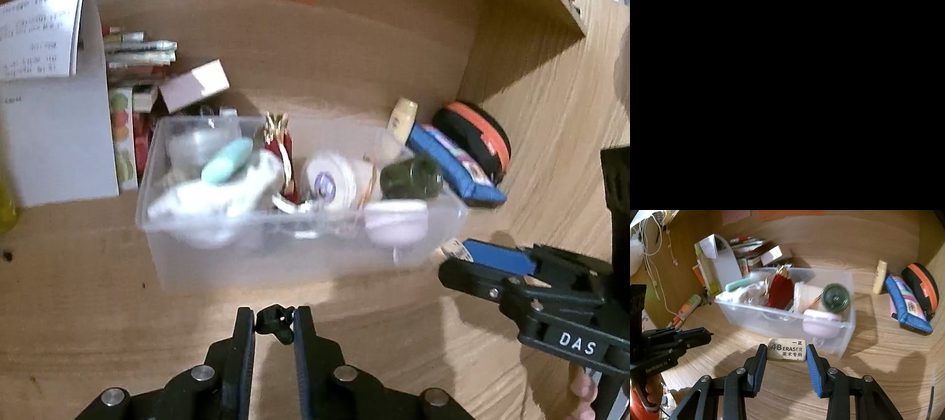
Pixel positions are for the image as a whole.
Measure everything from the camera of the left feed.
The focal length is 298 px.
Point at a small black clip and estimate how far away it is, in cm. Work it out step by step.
Position in the image: (275, 321)
Opposite edges: (274, 336), (276, 304)
Size in pixels = √((276 - 274)² + (336 - 304)²) = 32 px
Actual size ≈ 1.3 cm
Depth = focal length · actual size / size in pixels = 298 · 1.3 / 32 = 12.1 cm
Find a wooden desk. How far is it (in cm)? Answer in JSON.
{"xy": [82, 339], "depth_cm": 16.4}
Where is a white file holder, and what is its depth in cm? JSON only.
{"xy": [53, 135], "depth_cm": 21.0}
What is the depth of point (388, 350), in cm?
19.9
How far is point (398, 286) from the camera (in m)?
0.248
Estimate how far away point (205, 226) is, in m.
0.165
